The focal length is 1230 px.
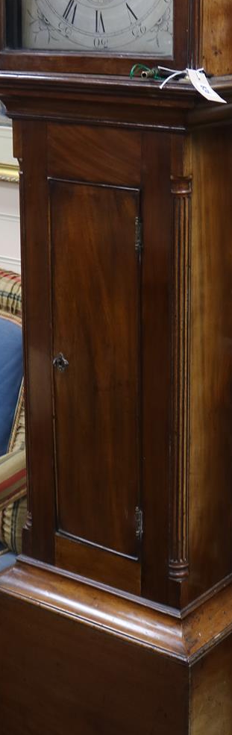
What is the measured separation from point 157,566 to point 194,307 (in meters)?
0.45

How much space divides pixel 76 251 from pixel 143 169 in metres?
0.21

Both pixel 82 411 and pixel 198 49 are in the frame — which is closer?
pixel 198 49

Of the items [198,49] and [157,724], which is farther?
[157,724]

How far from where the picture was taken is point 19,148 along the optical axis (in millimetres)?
2108

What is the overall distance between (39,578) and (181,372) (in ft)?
1.77

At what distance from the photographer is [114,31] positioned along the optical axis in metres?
1.87

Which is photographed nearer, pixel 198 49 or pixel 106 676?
pixel 198 49

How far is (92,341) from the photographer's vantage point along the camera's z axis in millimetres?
2079

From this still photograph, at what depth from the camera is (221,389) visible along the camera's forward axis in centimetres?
211

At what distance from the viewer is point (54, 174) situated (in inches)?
80.9

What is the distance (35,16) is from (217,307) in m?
0.57

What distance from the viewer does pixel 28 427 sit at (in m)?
2.24

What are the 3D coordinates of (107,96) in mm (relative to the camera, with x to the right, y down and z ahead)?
(-13, -417, 1871)

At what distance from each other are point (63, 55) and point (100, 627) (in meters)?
0.97

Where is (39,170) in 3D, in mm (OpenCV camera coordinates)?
(-131, -336, 2079)

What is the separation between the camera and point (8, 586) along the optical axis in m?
2.30

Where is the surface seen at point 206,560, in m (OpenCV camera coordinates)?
(0.16, 0.33, 2.15)

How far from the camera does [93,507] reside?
217cm

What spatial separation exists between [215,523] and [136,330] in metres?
0.39

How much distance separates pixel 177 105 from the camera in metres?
1.77
